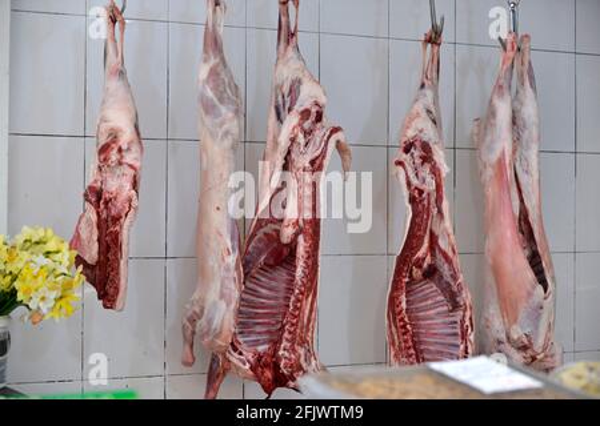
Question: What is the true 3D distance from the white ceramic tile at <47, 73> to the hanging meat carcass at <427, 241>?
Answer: about 4.0 feet

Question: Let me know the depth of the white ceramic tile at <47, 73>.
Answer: about 10.5 feet

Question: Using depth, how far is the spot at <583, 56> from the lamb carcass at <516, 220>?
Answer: about 2.6 feet

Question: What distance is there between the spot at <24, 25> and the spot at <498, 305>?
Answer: about 5.4 feet

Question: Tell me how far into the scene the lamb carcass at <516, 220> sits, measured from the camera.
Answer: about 10.8 feet

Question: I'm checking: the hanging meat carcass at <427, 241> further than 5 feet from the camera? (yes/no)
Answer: yes

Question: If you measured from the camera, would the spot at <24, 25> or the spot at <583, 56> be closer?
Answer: the spot at <24, 25>

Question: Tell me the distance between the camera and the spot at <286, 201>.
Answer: about 10.2 feet

